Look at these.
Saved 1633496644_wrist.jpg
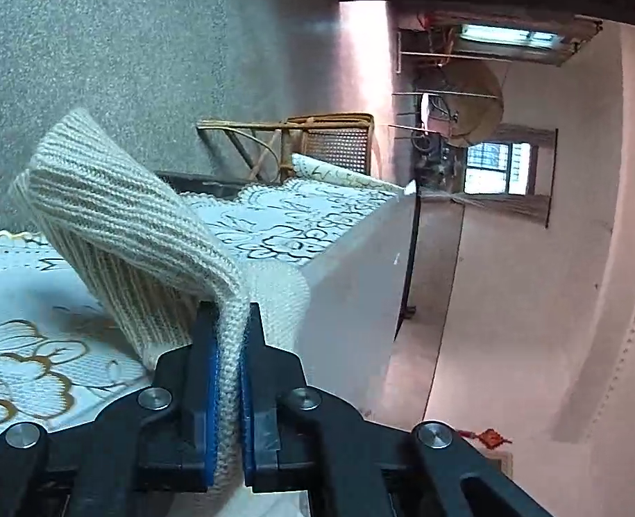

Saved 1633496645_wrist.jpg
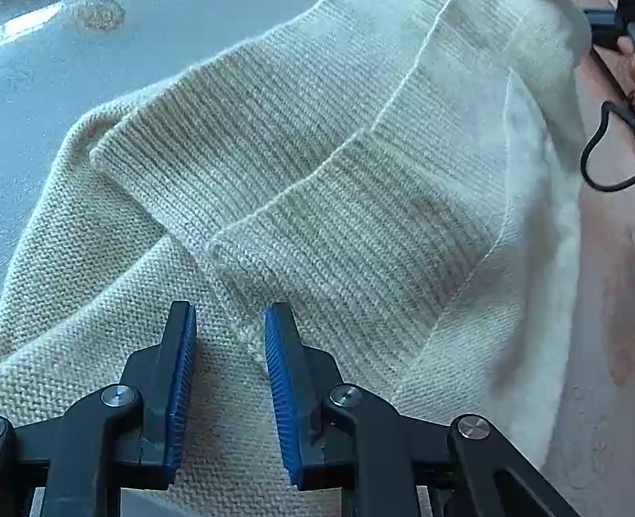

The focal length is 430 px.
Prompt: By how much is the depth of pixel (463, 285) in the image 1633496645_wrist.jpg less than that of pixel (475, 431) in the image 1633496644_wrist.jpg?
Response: 205.8 inches

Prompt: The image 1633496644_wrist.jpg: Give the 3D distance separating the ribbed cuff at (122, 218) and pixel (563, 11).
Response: about 125.0 inches

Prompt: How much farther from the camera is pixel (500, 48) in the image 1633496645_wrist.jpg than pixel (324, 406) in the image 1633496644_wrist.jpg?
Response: 6.3 inches

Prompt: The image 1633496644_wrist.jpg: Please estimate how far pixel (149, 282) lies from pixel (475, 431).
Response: about 245.5 inches

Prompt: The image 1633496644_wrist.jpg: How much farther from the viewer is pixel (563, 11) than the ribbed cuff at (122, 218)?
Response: about 82.2 inches

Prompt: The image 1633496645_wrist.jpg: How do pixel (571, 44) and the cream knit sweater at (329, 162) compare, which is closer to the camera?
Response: the cream knit sweater at (329, 162)

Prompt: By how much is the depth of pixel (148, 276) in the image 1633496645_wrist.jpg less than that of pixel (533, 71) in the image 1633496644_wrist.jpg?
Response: 203.4 inches

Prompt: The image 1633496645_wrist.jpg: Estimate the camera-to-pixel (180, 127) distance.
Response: about 5.2 inches

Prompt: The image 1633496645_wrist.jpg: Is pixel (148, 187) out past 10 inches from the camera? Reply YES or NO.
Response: NO

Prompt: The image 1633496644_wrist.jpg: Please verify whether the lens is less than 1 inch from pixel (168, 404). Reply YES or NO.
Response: NO

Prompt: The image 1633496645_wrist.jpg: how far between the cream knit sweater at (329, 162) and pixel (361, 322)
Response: about 2.1 inches

